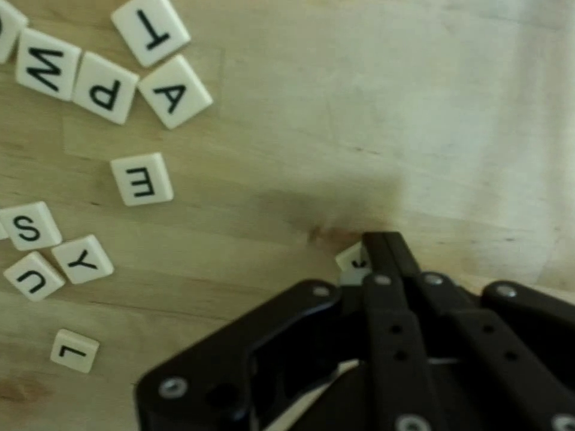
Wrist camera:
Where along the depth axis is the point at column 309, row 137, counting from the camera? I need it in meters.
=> Roughly 0.157 m.
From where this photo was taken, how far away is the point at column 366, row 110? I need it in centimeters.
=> Somewhere near 15.1 cm.
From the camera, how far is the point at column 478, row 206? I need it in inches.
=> Maybe 6.4 in.
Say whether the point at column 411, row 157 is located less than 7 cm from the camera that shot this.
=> no
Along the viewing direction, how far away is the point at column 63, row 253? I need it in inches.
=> It's 7.2 in away.
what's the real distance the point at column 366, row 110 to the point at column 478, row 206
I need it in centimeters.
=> I get 5.7 cm.
